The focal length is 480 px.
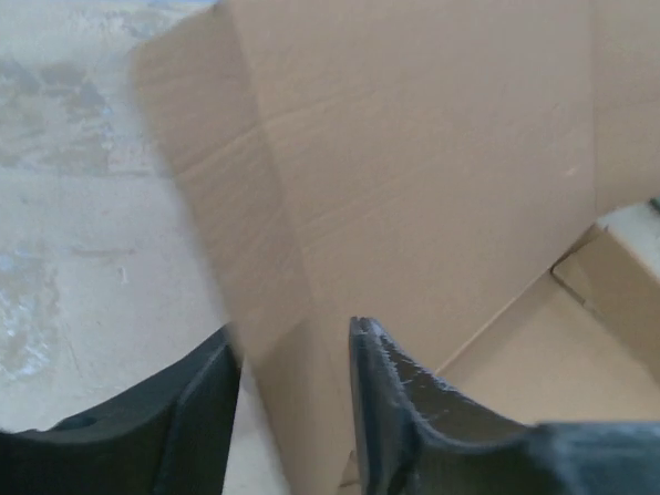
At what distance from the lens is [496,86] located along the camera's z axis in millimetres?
223

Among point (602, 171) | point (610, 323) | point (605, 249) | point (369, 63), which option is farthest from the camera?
point (610, 323)

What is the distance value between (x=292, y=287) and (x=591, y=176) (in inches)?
9.90

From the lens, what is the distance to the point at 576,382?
0.34 metres

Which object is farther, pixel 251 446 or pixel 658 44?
pixel 658 44

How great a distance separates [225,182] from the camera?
12.3 cm

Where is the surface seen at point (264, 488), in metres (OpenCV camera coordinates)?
(-0.034, 0.122, 0.240)

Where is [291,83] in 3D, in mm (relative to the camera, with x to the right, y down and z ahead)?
(-12, -49, 143)

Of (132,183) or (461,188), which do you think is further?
(132,183)

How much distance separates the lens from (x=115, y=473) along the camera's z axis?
0.05 m

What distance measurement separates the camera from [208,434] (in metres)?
0.09

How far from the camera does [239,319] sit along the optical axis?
0.13 meters

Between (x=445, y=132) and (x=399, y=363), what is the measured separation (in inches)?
5.01

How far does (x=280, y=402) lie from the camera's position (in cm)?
14.5

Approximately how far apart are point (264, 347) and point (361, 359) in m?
0.03

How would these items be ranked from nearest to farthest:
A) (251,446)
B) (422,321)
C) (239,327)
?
(239,327) → (422,321) → (251,446)

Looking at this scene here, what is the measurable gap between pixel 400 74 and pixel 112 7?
0.32m

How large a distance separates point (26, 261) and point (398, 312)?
0.20 metres

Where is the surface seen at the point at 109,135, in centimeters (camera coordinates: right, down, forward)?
(-14.8, -7.5, 31.7)

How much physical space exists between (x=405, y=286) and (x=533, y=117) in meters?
0.12

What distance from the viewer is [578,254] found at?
35.9 centimetres

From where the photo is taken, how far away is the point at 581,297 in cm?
37.3

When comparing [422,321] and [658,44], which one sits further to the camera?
[658,44]
